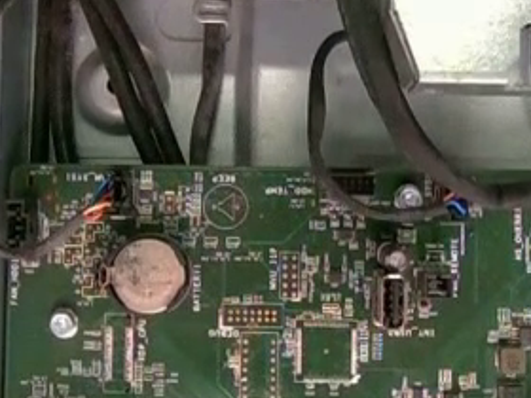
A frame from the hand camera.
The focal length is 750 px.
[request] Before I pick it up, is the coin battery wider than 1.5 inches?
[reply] no
